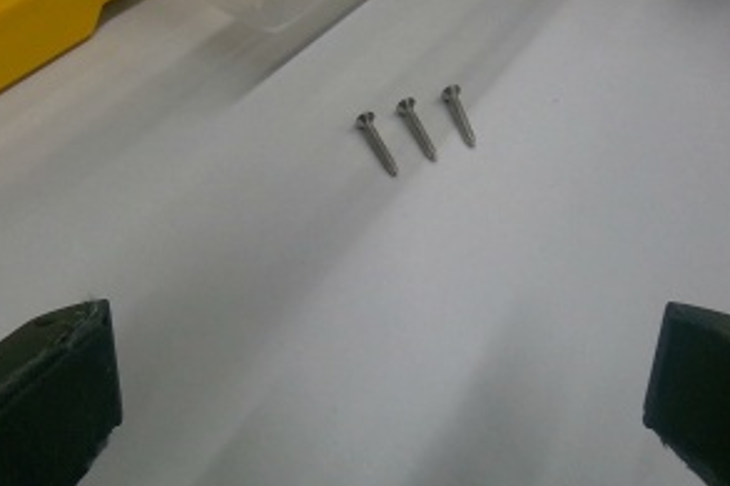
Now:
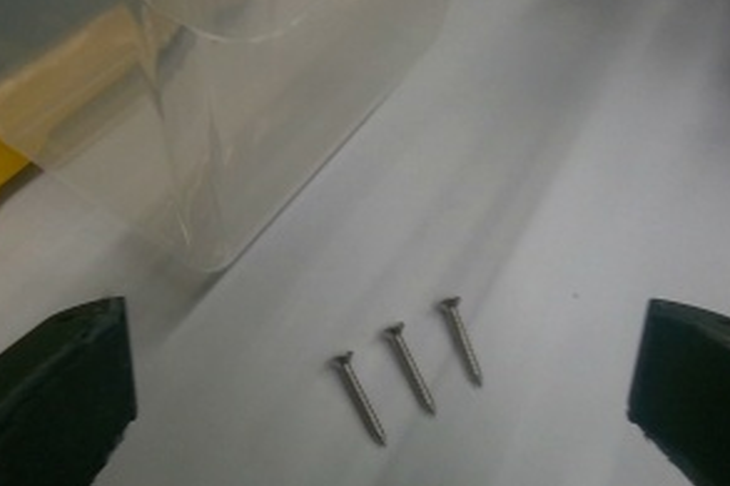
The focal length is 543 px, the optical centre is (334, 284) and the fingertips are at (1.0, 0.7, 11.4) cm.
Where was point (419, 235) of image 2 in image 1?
[432, 52]
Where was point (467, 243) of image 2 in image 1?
[469, 60]
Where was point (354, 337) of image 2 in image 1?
[376, 110]
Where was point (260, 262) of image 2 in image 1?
[313, 58]
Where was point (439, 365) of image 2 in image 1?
[441, 132]
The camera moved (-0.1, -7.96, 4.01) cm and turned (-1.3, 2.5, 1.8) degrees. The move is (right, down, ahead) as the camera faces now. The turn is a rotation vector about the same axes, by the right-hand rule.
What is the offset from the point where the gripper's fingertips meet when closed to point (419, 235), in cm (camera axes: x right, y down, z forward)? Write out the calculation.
Same point in image 1: (432, 52)
Lens distortion: small
Without the rotation = (432, 52) rotated by (1.3, -2.5, -1.8) degrees = (401, 36)
Shift in y = 36 − 235 = -199 px
Pixels from centre = 36 − 284 = -248 px
Depth = (focal length × move down − pixels from centre × move ahead) / shift = (543 × (-7.96) − (-248) × 4.01) / (-199) = (-4322.28 − (-994.48)) / (-199) = -3327.8 / (-199) = 16.7 cm
Right of the camera = (x − centre x) × depth / focal length = (419 − 334) × 16.7 / 543 = 2.6 cm
Down from the camera = (y − centre y) × depth / focal length = (235 − 284) × 16.7 / 543 = -1.5 cm
Offset = (right, down, depth) − fingertips = (2.6, -1.5, 16.7) − (1.0, 0.7, 11.4) = (1.6, -2.2, 5.3) cm
Would the fingertips close on that exact spot? no
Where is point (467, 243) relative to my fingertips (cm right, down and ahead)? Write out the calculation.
Same point in image 1: (469, 60)
Lens distortion: small
Without the rotation = (469, 60) rotated by (1.3, -2.5, -1.8) degrees = (438, 44)
Shift in y = 44 − 243 = -199 px
Pixels from centre = 44 − 284 = -240 px
Depth = (focal length × move down − pixels from centre × move ahead) / shift = (543 × (-7.96) − (-240) × 4.01) / (-199) = (-4322.28 − (-962.4)) / (-199) = -3359.88 / (-199) = 16.9 cm
Right of the camera = (x − centre x) × depth / focal length = (467 − 334) × 16.9 / 543 = 4.1 cm
Down from the camera = (y − centre y) × depth / focal length = (243 − 284) × 16.9 / 543 = -1.3 cm
Offset = (right, down, depth) − fingertips = (4.1, -1.3, 16.9) − (1.0, 0.7, 11.4) = (3.1, -2.0, 5.5) cm
Would the fingertips close on that exact spot? no
